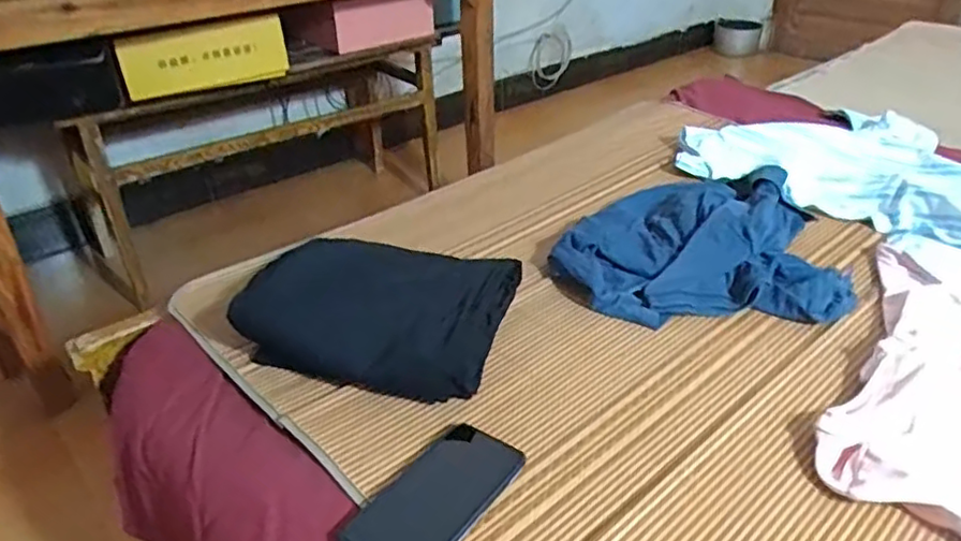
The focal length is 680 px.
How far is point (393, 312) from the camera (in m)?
0.73
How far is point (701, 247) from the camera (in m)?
0.84
